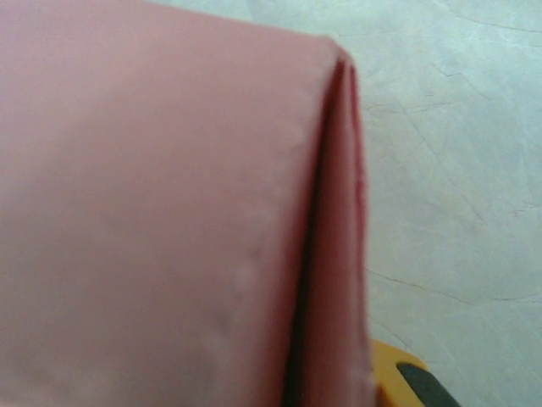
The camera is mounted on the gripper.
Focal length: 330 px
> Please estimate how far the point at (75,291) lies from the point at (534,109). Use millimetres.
204 mm.
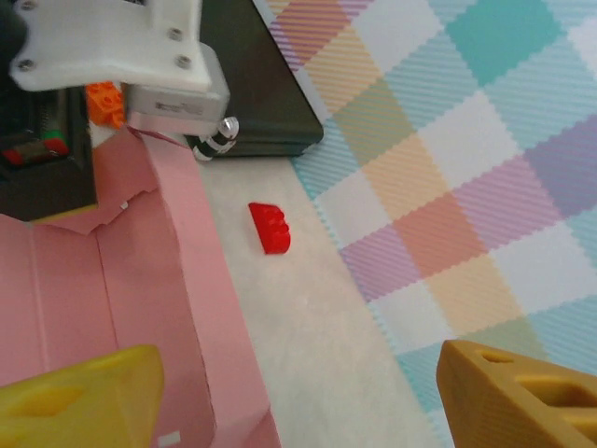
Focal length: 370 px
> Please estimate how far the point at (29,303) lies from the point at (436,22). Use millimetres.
484 mm.
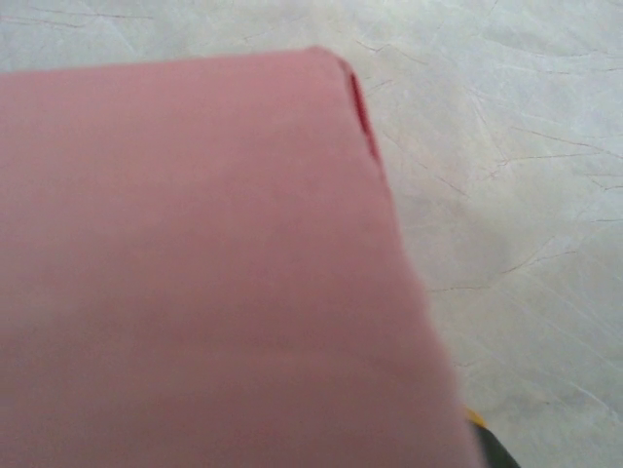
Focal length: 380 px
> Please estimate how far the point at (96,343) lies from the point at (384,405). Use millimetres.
77 mm.
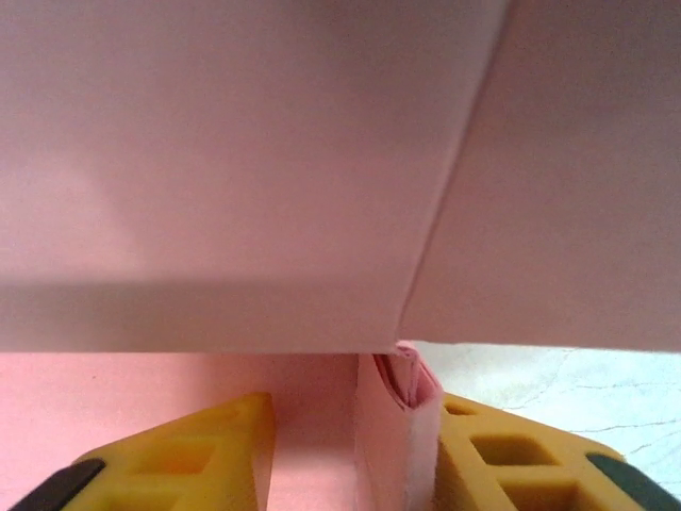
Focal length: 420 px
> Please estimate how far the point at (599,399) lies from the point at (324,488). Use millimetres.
87 mm.
